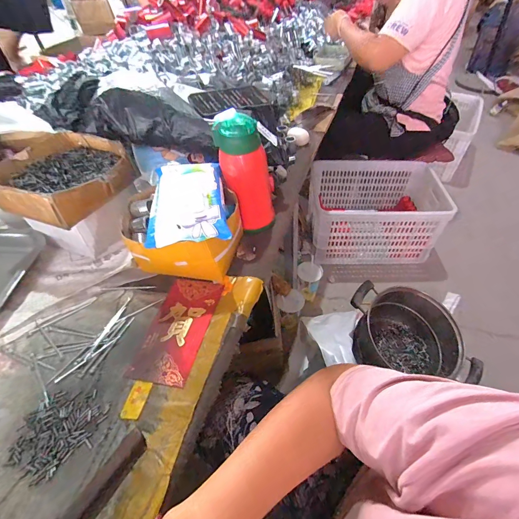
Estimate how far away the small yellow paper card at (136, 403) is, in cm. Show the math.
Edges: (145, 382), (127, 420)
Physical size ≈ 5.3 cm
Size in the image = √((145 − 127)² + (420 − 382)²) = 42 px
Focal length ≈ 290 px
Depth = focal length × physical size ÷ size in the image = 290 × 5.3 ÷ 42 = 36.6 cm
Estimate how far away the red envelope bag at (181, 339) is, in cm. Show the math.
Edges: (201, 280), (155, 384)
Physical size ≈ 16.9 cm
Size in the image = √((201 − 155)² + (384 − 280)²) = 114 px
Depth = focal length × physical size ÷ size in the image = 290 × 16.9 ÷ 114 = 43.0 cm
